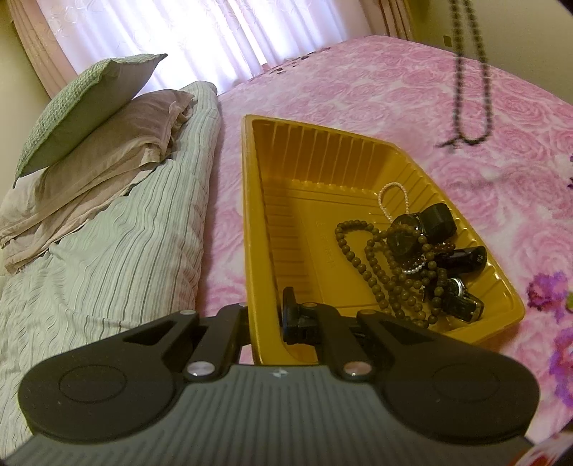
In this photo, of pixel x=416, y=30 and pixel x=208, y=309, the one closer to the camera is pixel x=208, y=309.
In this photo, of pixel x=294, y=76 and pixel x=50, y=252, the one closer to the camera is pixel x=50, y=252.
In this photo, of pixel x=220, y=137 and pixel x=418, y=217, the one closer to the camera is pixel x=418, y=217.
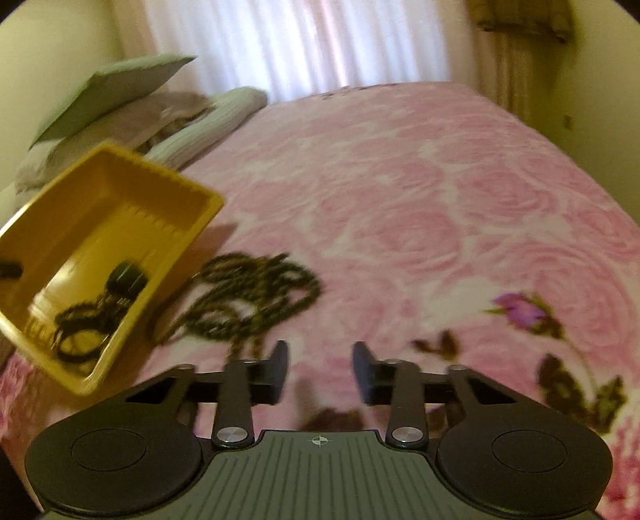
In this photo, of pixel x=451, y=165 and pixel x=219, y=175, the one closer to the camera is pixel x=451, y=165.
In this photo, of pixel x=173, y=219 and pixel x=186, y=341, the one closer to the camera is pixel x=186, y=341.
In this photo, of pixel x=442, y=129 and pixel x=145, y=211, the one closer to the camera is pixel x=145, y=211.
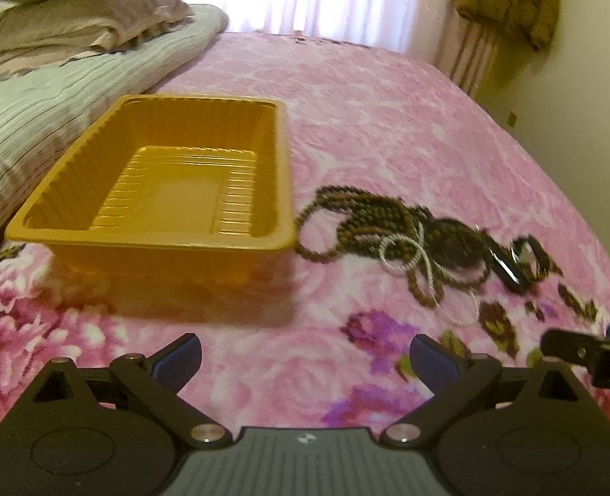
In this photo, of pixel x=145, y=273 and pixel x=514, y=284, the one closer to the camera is pixel x=145, y=273.
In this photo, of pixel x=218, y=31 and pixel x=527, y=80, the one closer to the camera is pixel x=218, y=31.
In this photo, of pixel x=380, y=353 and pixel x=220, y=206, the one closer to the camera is pixel x=380, y=353.
